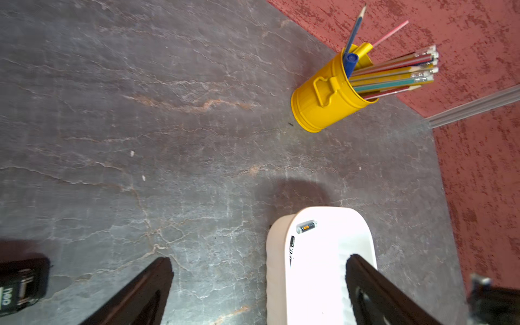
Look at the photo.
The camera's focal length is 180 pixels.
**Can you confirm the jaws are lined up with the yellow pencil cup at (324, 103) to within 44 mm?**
No.

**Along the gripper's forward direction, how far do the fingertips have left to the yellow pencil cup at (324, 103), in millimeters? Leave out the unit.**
230

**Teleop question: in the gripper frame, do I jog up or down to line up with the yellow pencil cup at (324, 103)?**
up

